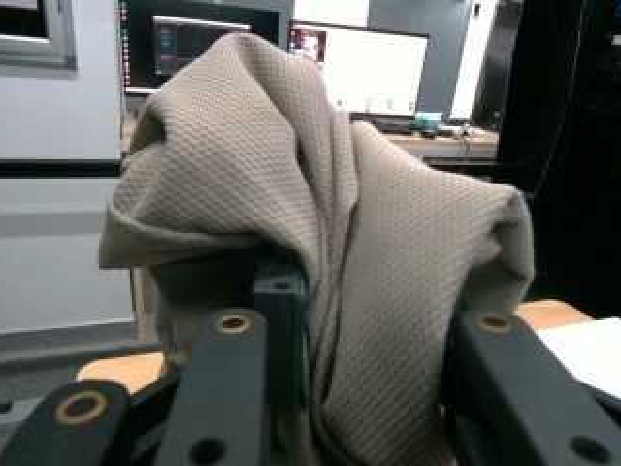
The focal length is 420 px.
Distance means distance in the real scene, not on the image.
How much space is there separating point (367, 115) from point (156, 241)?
2.019 metres

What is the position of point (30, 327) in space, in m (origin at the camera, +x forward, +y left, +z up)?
(1.385, 0.955, -0.320)

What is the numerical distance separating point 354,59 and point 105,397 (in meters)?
1.993

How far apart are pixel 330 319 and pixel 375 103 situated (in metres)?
2.028

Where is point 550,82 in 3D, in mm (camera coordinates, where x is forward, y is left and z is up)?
(1468, -820, 516)

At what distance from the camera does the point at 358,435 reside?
0.257ft

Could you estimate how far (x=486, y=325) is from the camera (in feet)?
0.241

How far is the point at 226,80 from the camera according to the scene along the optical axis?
0.088 m

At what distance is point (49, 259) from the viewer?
133.1 cm

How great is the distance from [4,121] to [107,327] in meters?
0.744

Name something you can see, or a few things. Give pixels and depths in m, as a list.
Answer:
- cloth [319,224]: 0.090 m

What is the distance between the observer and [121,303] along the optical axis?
1472 millimetres

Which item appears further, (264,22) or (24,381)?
(264,22)

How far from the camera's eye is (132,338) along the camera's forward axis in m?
1.518

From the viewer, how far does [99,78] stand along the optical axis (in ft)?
3.875

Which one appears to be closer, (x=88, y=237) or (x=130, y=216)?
(x=130, y=216)

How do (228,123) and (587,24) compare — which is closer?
(228,123)

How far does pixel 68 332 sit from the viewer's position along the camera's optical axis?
142.9 centimetres
